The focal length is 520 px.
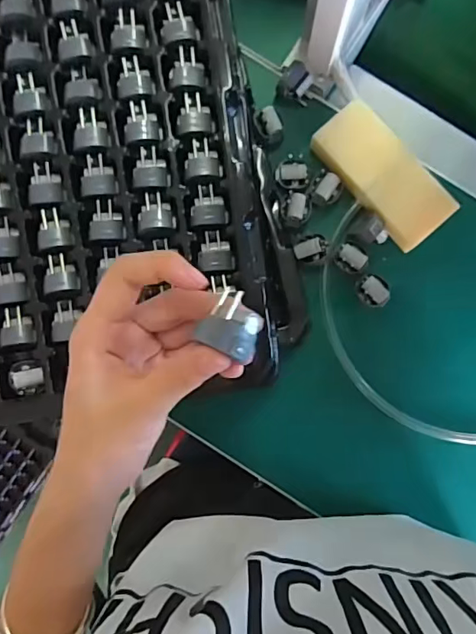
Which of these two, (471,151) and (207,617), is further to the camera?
(471,151)

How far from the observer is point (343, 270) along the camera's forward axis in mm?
425

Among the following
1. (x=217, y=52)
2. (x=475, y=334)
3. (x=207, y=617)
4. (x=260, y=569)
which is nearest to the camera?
(x=207, y=617)

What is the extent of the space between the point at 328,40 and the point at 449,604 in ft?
1.252

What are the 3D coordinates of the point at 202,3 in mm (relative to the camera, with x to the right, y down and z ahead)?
(-24, -213, 359)

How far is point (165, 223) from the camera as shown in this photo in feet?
1.233

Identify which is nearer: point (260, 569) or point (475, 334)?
point (260, 569)

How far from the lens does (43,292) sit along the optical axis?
369 millimetres

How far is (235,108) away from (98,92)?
96 mm

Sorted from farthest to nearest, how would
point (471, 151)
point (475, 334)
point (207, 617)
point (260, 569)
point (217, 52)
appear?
point (471, 151)
point (475, 334)
point (217, 52)
point (260, 569)
point (207, 617)

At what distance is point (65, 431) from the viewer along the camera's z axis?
0.251m

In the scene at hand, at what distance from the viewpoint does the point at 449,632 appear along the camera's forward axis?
9.79 inches

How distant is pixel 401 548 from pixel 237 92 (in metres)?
0.340

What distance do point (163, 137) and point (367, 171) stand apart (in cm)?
16.0

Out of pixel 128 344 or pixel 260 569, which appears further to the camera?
pixel 260 569

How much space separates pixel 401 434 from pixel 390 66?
15.69 inches

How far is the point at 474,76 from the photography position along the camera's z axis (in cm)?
54.2

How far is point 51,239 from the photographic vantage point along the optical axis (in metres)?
0.372

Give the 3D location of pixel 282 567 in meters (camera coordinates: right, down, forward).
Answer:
(0.026, 0.147, 0.299)

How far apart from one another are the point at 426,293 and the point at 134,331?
270 mm

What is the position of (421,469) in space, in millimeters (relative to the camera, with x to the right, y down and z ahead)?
(150, 124, 416)

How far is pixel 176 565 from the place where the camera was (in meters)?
0.338

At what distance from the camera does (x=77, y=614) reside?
312mm
